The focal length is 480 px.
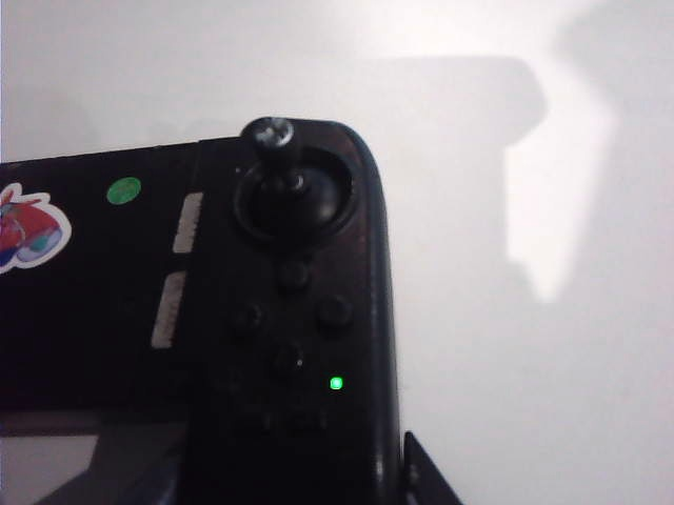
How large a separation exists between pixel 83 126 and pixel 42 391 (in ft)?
0.392

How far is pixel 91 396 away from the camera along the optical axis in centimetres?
10.9

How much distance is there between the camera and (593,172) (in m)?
0.149

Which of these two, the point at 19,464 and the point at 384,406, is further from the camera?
the point at 19,464

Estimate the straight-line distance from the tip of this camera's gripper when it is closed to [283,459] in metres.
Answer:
0.011

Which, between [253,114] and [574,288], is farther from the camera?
[253,114]

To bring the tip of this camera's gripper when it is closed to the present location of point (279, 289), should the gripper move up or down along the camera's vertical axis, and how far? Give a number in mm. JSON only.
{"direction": "up", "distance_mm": 29}

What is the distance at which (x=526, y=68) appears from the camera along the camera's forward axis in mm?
171

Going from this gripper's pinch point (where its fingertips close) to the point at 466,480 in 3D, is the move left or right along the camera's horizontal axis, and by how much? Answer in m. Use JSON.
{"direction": "right", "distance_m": 0.039}

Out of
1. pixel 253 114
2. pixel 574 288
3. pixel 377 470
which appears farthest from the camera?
pixel 253 114

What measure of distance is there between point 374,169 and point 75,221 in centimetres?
8.6

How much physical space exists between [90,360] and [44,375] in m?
0.012

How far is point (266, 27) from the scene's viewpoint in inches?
7.91

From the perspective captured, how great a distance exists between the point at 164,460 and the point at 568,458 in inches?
3.67

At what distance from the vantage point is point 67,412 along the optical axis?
0.363 ft

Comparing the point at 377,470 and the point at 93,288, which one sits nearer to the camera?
the point at 377,470

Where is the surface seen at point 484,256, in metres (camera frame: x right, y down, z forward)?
(0.042, 0.002, 0.143)

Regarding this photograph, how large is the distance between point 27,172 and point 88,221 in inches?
1.33

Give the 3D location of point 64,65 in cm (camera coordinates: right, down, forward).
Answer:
(-12.2, -8.1, 21.0)

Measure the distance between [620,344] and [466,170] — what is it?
0.222 ft

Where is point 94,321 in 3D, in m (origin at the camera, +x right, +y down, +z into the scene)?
(-0.061, 0.017, 0.118)

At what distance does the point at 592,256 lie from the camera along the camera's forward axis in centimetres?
13.8

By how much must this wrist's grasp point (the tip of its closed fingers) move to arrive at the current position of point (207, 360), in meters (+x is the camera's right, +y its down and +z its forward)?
(-0.019, -0.015, 0.003)

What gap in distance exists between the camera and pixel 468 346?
0.132 metres

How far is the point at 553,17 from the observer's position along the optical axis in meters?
0.179

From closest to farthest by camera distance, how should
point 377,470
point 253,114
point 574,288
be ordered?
point 377,470 < point 574,288 < point 253,114

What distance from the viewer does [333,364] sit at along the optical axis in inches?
3.60
